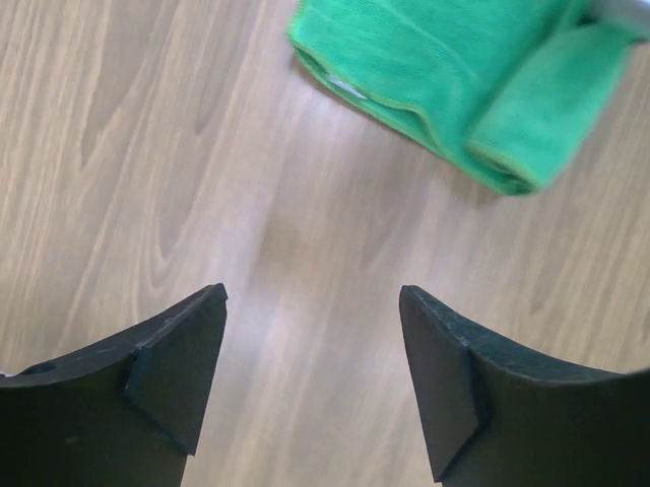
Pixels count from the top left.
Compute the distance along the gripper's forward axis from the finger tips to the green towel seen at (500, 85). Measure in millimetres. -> 191
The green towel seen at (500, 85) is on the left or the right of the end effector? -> right
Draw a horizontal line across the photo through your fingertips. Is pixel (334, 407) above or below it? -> below
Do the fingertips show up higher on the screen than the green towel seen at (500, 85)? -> no
